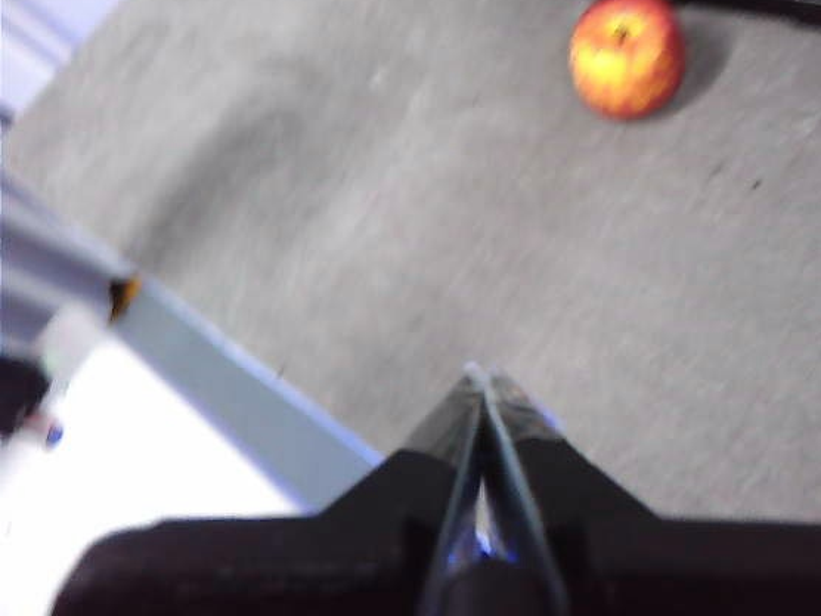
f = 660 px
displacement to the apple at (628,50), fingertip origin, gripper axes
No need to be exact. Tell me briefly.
The fingertips need to go 0.08 m to the right, 0.05 m up and 0.29 m forward.
